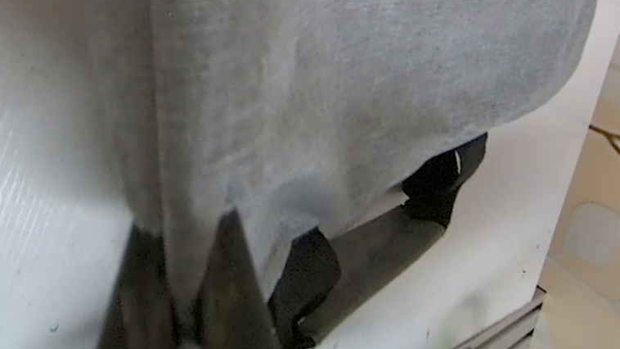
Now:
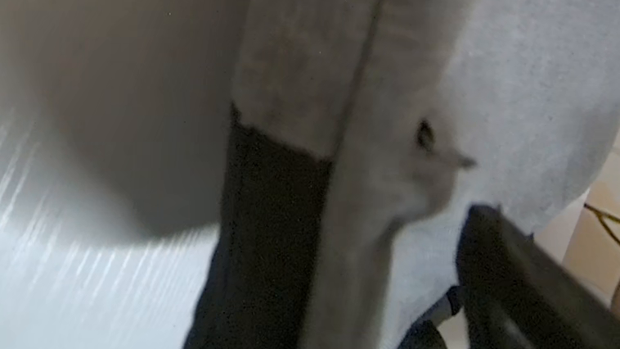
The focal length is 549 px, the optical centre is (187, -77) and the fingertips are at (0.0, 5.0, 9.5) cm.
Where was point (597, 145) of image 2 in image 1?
[540, 64]
